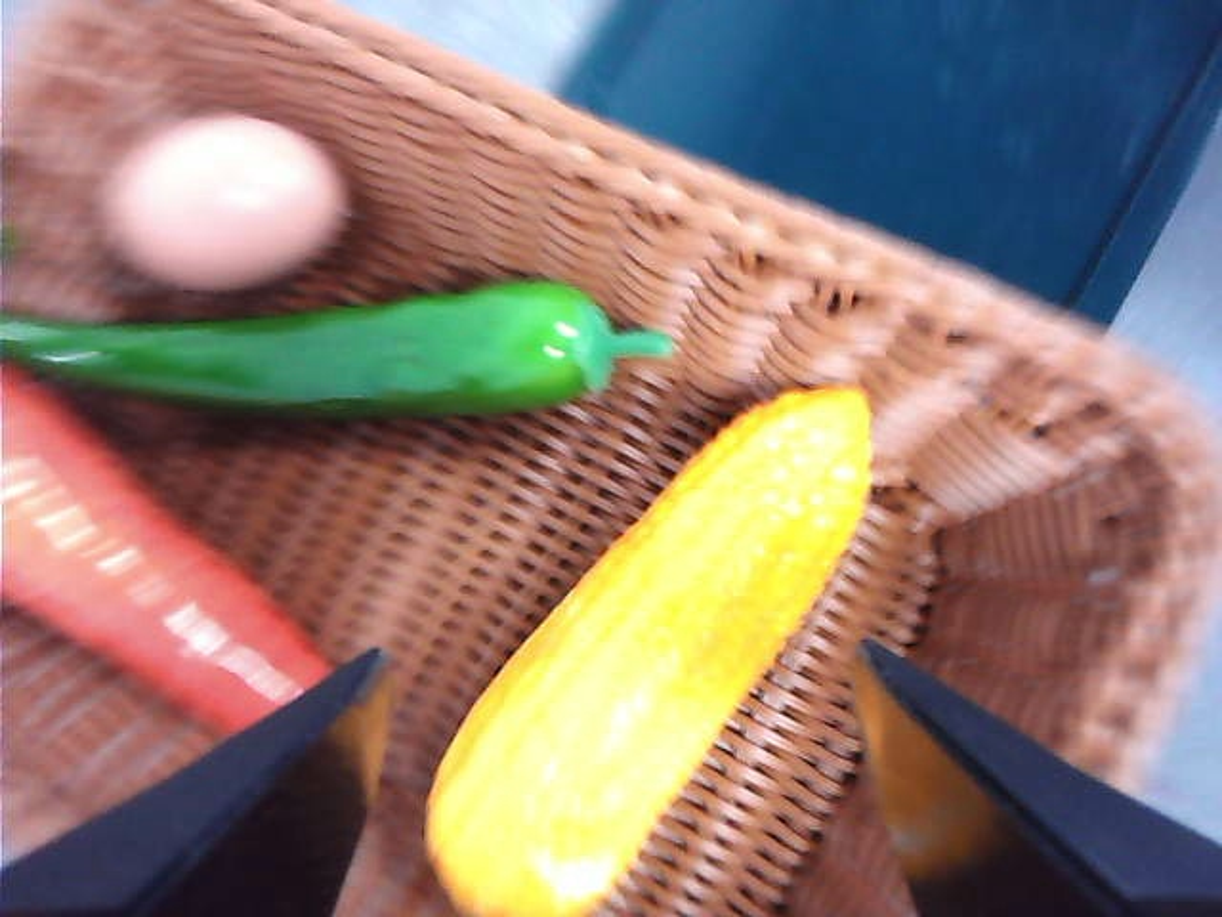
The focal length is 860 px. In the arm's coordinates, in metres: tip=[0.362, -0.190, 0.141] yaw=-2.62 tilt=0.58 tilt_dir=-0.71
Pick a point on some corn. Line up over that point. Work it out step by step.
Corn: at (657, 650)
Where the gripper would land: (695, 651)
Error right in the picture ≈ -0.008 m
Error up in the picture ≈ 0.000 m
Picture right, in the arm's axes = (cos(yaw), sin(yaw)) = (cos(-2.62), sin(-2.62)) = (-0.867, -0.498)
Picture up, in the arm's axes = (-sin(yaw), cos(yaw)) = (0.498, -0.867)
Move = error right × picture right + error up × picture up = -0.008 × (-0.867, -0.498) + 0.000 × (0.498, -0.867) = (0.007, 0.004) m
Goal = tip + move = (0.362, -0.190) + (0.007, 0.004) = (0.369, -0.186) m
Length of the move = √(0.007² + 0.004²) = 0.008 m
Lined up to begin with (within 0.02 m)? 0.008 < 0.02, so yes
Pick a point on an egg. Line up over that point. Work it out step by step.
Egg: at (228, 199)
Where the gripper would land: (695, 651)
Error right in the picture ≈ -0.117 m
Error up in the picture ≈ 0.114 m
Picture right, in the arm's axes = (cos(yaw), sin(yaw)) = (cos(-2.62), sin(-2.62)) = (-0.867, -0.498)
Picture up, in the arm's axes = (-sin(yaw), cos(yaw)) = (0.498, -0.867)
Move = error right × picture right + error up × picture up = -0.117 × (-0.867, -0.498) + 0.114 × (0.498, -0.867) = (0.158, -0.041) m
Goal = tip + move = (0.362, -0.190) + (0.158, -0.041) = (0.520, -0.231) m
Length of the move = √(0.158² + (-0.041)²) = 0.163 m
Lined up to begin with (within 0.02 m)? 0.163 ≥ 0.02, so no
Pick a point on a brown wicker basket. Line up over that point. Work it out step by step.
Brown wicker basket: at (993, 440)
Where the gripper would land: (695, 651)
Error right in the picture ≈ 0.065 m
Error up in the picture ≈ 0.045 m
Picture right, in the arm's axes = (cos(yaw), sin(yaw)) = (cos(-2.62), sin(-2.62)) = (-0.867, -0.498)
Picture up, in the arm's axes = (-sin(yaw), cos(yaw)) = (0.498, -0.867)
Move = error right × picture right + error up × picture up = 0.065 × (-0.867, -0.498) + 0.045 × (0.498, -0.867) = (-0.034, -0.071) m
Goal = tip + move = (0.362, -0.190) + (-0.034, -0.071) = (0.328, -0.261) m
Length of the move = √((-0.034)² + (-0.071)²) = 0.079 m
Lined up to begin with (within 0.02 m)? 0.079 ≥ 0.02, so no
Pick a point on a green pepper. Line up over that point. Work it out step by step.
Green pepper: at (361, 354)
Where the gripper would land: (695, 651)
Error right in the picture ≈ -0.084 m
Error up in the picture ≈ 0.074 m
Picture right, in the arm's axes = (cos(yaw), sin(yaw)) = (cos(-2.62), sin(-2.62)) = (-0.867, -0.498)
Picture up, in the arm's axes = (-sin(yaw), cos(yaw)) = (0.498, -0.867)
Move = error right × picture right + error up × picture up = -0.084 × (-0.867, -0.498) + 0.074 × (0.498, -0.867) = (0.110, -0.022) m
Goal = tip + move = (0.362, -0.190) + (0.110, -0.022) = (0.472, -0.212) m
Length of the move = √(0.110² + (-0.022)²) = 0.112 m
Lined up to begin with (within 0.02 m)? 0.112 ≥ 0.02, so no
